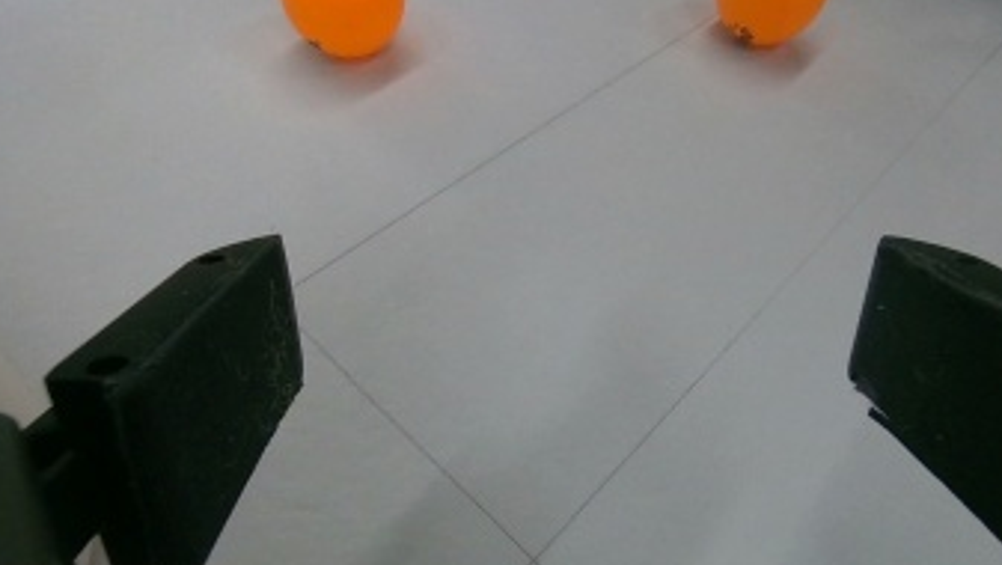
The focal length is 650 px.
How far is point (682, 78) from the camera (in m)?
0.234
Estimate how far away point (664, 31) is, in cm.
25.1
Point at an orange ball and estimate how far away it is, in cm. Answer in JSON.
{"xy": [340, 1], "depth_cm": 20.0}
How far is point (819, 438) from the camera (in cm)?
15.6
